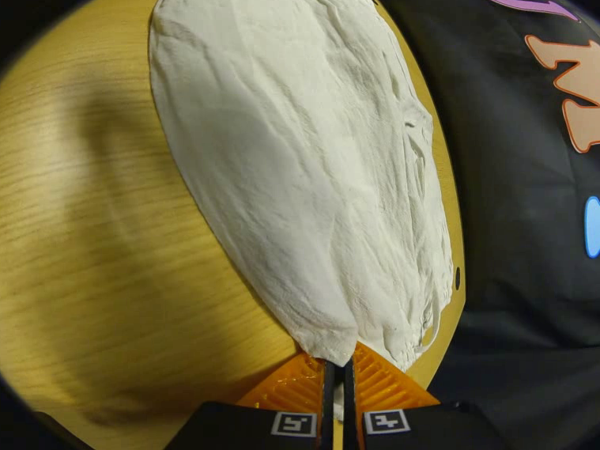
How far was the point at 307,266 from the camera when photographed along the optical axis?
0.115 metres

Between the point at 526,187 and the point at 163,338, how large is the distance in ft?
2.228

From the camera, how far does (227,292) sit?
0.333 feet

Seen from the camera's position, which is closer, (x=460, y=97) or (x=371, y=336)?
(x=371, y=336)

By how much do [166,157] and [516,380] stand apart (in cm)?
100.5

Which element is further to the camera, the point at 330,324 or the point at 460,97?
the point at 460,97

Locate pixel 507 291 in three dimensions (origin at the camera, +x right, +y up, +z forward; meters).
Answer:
(0.557, -0.203, 0.495)

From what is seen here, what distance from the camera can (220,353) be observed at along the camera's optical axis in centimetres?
9.3

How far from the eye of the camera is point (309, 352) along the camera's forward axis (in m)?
0.114

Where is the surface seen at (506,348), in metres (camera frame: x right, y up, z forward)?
(0.640, -0.444, 0.507)

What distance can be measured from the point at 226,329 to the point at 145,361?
41mm

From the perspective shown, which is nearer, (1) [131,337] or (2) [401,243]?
(1) [131,337]

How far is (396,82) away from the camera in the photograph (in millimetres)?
181

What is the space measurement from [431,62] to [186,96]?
75.9 cm

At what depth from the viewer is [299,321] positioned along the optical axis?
11.4cm

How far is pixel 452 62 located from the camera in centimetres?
46.4

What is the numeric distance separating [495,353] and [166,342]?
919 millimetres

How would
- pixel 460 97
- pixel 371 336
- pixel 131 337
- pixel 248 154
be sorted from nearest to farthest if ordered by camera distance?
pixel 131 337 < pixel 248 154 < pixel 371 336 < pixel 460 97

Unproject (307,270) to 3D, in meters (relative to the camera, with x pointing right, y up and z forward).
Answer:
(0.003, -0.024, 0.114)

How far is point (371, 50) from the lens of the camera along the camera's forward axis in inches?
6.32

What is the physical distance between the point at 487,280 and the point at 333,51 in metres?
0.696

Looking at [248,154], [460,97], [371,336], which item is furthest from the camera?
[460,97]

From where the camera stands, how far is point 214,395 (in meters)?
0.085
